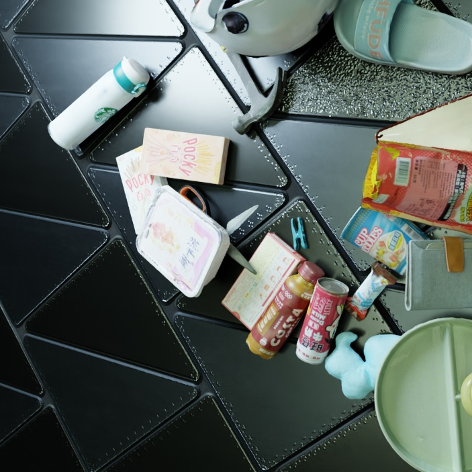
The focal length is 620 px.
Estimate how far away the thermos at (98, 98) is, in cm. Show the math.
Opposite edges: (54, 142), (143, 66)
Real span across the line of sight ≈ 22.3 cm
Span in pixels = √((143 - 54)² + (142 - 66)²) = 117 px
Depth = focal length · real span / span in pixels = 620 · 22.3 / 117 = 118.2 cm
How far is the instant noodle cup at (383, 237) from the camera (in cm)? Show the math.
Opposite edges: (341, 230), (405, 271)
Real span across the line of sight ≈ 11.5 cm
Span in pixels = √((405 - 341)² + (271 - 230)²) = 76 px
Depth = focal length · real span / span in pixels = 620 · 11.5 / 76 = 93.8 cm
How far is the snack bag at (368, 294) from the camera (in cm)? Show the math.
Opposite edges: (387, 269), (349, 313)
Real span across the line of sight ≈ 9.1 cm
Span in pixels = √((387 - 349)² + (313 - 269)²) = 58 px
Depth = focal length · real span / span in pixels = 620 · 9.1 / 58 = 97.3 cm
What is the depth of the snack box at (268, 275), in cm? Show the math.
Opposite edges: (287, 244), (233, 314)
Real span across the line of sight ≈ 15.2 cm
Span in pixels = √((287 - 233)² + (314 - 244)²) = 88 px
Depth = focal length · real span / span in pixels = 620 · 15.2 / 88 = 107.1 cm
